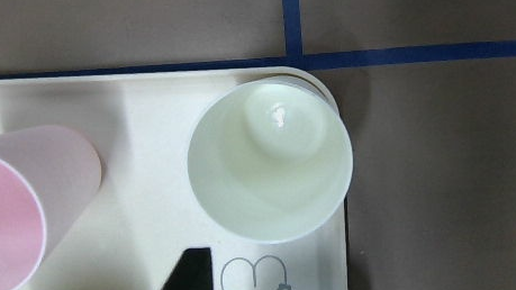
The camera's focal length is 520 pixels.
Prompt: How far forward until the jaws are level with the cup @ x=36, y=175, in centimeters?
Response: 8 centimeters

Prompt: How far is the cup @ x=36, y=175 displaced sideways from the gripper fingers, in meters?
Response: Left: 0.15 meters

